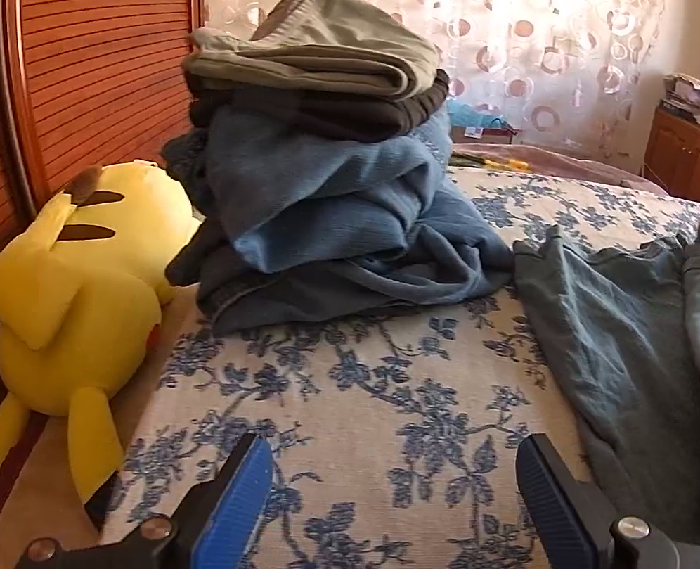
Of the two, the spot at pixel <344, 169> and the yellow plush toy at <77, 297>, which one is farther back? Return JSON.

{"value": "yellow plush toy at <77, 297>"}

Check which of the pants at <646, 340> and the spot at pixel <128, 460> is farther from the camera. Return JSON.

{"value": "pants at <646, 340>"}

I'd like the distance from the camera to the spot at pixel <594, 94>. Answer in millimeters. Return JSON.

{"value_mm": 1768}

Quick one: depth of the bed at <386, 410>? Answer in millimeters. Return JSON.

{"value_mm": 194}

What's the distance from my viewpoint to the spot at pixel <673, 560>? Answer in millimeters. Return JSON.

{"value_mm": 50}

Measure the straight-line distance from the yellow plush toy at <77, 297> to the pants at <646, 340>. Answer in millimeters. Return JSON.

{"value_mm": 534}

